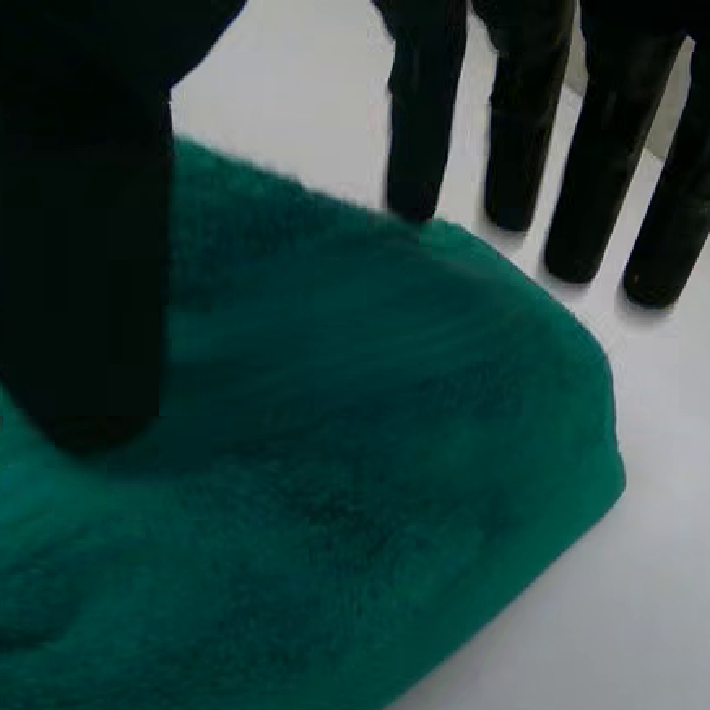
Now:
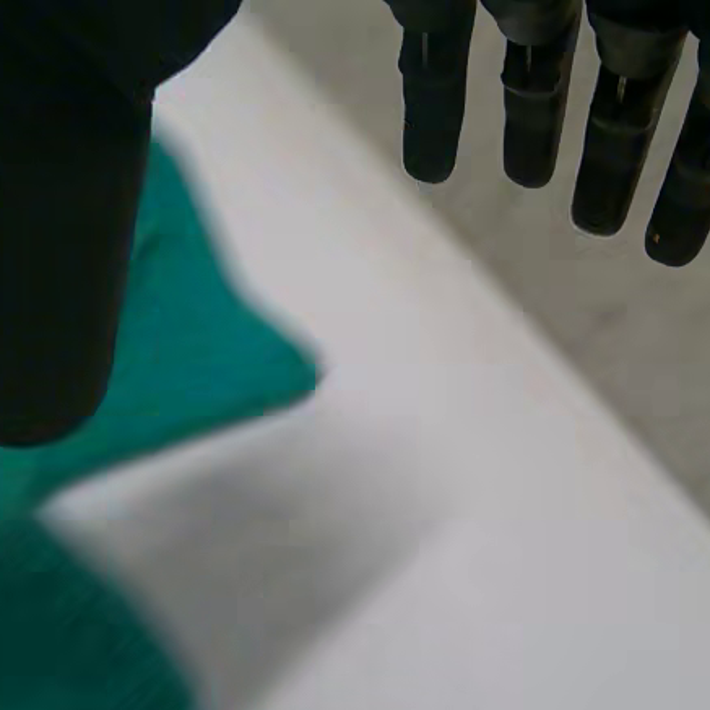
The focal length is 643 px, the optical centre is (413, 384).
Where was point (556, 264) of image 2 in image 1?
out of view
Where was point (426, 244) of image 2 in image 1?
out of view
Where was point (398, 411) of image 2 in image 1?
out of view
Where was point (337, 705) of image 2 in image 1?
out of view
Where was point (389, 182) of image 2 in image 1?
out of view
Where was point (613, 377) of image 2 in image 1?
out of view
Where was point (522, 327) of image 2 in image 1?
out of view
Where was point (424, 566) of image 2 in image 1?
out of view
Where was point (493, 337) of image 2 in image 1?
out of view
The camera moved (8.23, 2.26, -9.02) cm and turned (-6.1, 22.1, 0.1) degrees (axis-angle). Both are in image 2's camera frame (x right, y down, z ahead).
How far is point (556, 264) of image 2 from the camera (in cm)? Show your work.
Same point in image 1: out of view, so can't triangulate
Estimated depth ≈ 68.9 cm
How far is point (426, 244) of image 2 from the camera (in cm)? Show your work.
Same point in image 1: out of view, so can't triangulate
Estimated depth ≈ 66.7 cm
